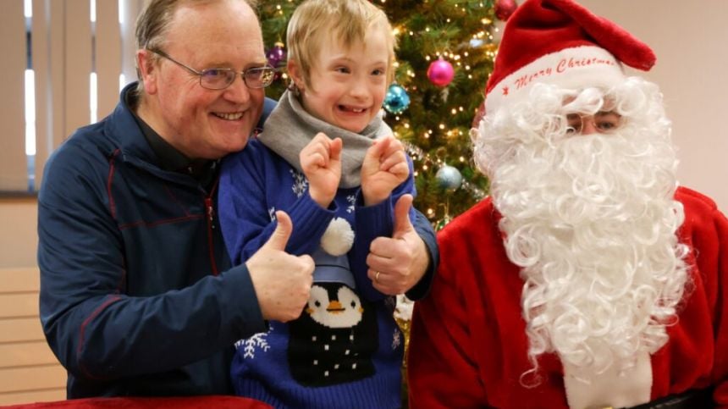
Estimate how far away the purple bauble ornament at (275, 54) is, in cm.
316.2
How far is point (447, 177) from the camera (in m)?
3.406
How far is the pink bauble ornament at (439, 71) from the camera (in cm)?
341.6
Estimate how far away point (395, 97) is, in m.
3.275
